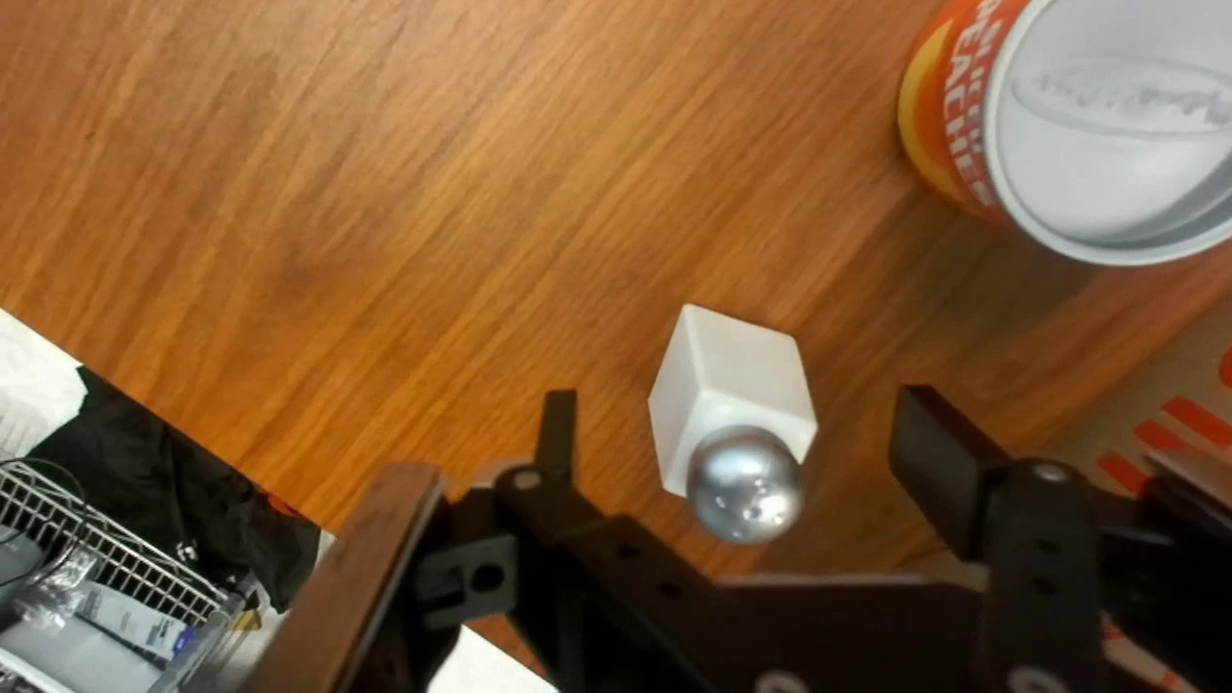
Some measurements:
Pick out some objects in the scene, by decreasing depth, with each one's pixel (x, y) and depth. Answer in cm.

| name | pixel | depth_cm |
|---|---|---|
| black fabric bag | [136, 469] | 109.0 |
| metal wire basket | [32, 504] | 103.4 |
| brown cardboard box | [1181, 397] | 21.1 |
| white salt shaker | [733, 420] | 15.7 |
| orange peach can | [942, 96] | 15.5 |

